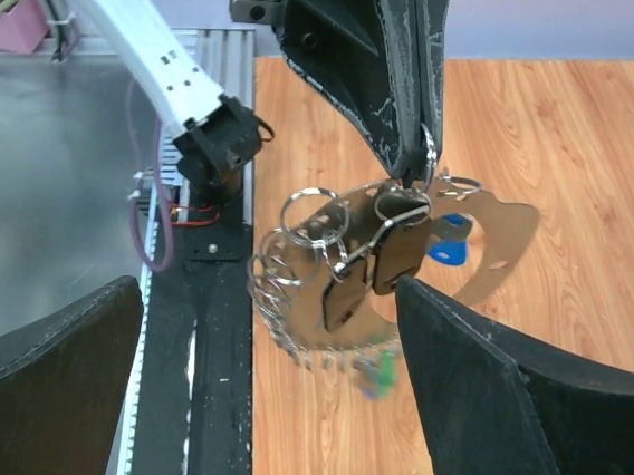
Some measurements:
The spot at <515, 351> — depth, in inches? about 3in
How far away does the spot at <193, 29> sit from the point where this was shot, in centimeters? about 75cm
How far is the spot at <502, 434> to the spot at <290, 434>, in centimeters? about 44cm
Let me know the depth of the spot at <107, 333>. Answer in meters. about 0.11m
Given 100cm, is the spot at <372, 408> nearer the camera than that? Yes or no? yes
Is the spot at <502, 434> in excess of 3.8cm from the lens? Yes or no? yes
